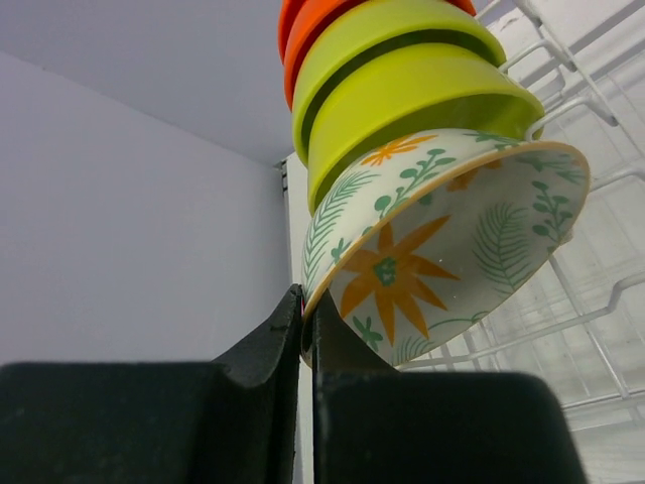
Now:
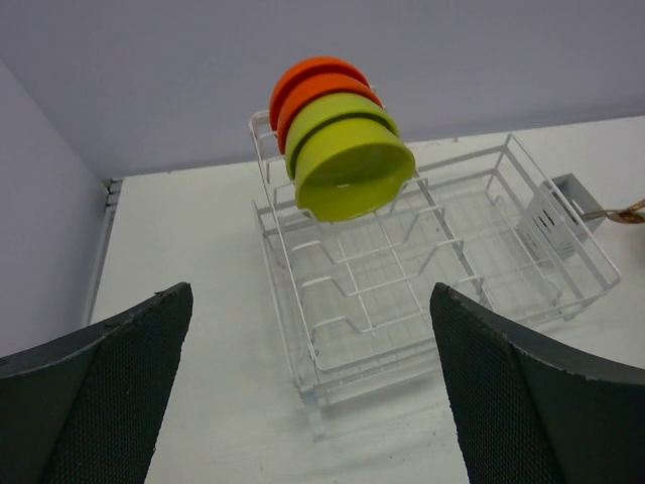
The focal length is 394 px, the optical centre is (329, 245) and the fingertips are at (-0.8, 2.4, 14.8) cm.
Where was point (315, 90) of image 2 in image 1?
[311, 20]
